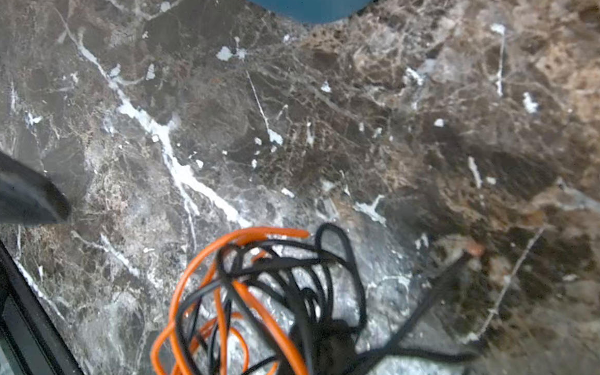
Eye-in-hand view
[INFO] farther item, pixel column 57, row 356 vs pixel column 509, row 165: pixel column 57, row 356
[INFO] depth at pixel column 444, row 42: 12 cm
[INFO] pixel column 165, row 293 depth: 21 cm
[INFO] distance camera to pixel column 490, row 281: 12 cm
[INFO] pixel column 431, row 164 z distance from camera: 13 cm
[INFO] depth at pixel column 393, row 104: 13 cm
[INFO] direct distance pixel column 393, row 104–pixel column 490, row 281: 7 cm
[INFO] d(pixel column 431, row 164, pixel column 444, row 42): 4 cm
